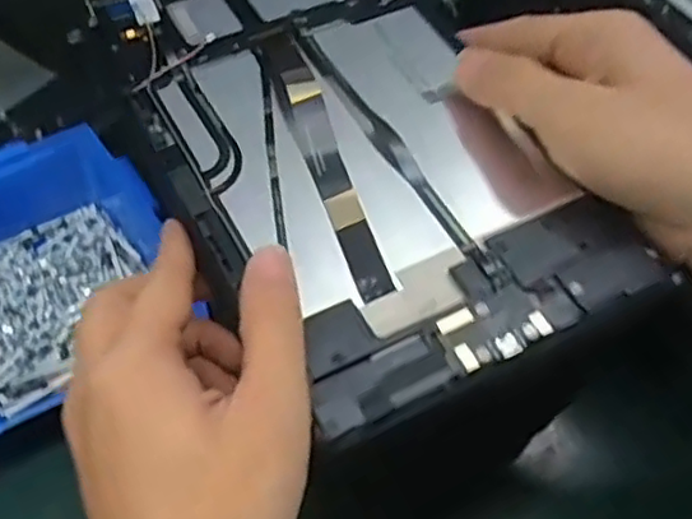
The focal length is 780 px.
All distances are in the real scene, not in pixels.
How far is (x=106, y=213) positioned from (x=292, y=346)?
0.813 ft

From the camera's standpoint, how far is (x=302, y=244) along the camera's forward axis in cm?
29.7

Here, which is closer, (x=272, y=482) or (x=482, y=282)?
(x=272, y=482)

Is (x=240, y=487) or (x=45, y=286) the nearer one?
(x=240, y=487)

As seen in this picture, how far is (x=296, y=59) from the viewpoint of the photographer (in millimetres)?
347

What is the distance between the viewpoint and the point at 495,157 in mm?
343

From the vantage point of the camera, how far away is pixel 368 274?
0.289 metres

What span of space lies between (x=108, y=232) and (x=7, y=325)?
0.258ft

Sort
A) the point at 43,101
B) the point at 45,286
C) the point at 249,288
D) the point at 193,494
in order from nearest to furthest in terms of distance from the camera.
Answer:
the point at 193,494
the point at 249,288
the point at 45,286
the point at 43,101

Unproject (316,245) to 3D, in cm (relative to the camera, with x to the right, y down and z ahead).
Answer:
(-1.1, -0.5, 29.7)

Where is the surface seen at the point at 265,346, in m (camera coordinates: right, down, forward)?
(-0.026, 0.028, 0.251)

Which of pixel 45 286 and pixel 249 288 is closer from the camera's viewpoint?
pixel 249 288

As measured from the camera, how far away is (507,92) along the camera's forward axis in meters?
0.315

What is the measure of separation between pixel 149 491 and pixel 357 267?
0.112 m

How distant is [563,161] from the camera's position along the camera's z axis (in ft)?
1.000

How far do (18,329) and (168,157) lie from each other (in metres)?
0.162

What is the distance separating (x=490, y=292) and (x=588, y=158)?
6.5cm

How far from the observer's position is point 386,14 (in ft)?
1.213

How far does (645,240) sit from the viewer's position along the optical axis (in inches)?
12.23

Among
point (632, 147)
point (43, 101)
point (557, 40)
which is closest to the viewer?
point (632, 147)

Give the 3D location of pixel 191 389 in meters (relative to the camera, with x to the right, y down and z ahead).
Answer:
(-0.049, 0.041, 0.242)

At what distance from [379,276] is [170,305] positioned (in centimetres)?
7.8

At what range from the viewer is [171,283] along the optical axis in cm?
26.8
